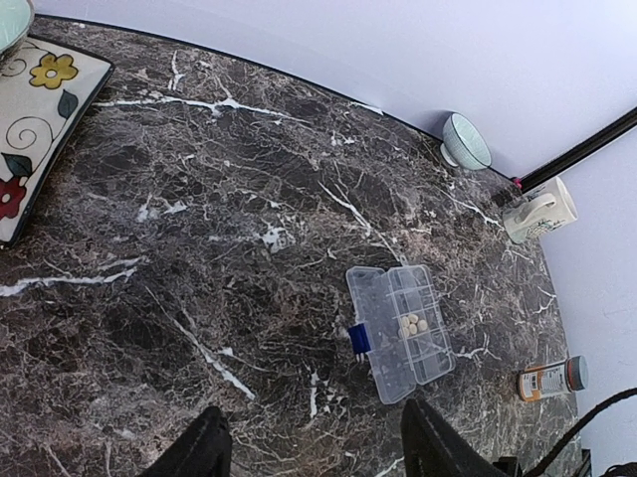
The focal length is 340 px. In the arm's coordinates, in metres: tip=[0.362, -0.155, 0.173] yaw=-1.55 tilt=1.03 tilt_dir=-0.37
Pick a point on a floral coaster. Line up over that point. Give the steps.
Floral coaster: pixel (52, 81)
Spot straight below the gripper: (194, 410)
Offset right in the picture ≈ -0.191 m
Offset up in the picture ≈ 0.246 m
Picture right, in the arm's axes = (cos(yaw), sin(yaw)) = (cos(-1.55), sin(-1.55)) = (0.021, -1.000)
Picture up, in the arm's axes = (-sin(yaw), cos(yaw)) = (1.000, 0.021)
Move = offset right · picture right + offset up · picture up = -0.191 · (0.021, -1.000) + 0.246 · (1.000, 0.021) = (0.242, 0.196) m
Goal = tip + move = (0.362, -0.155) + (0.242, 0.196) = (0.604, 0.041) m
Length of the move = √(0.242² + 0.196²) = 0.311 m
Lined up before the move (within 0.02 m)? 0.311 ≥ 0.02, so no
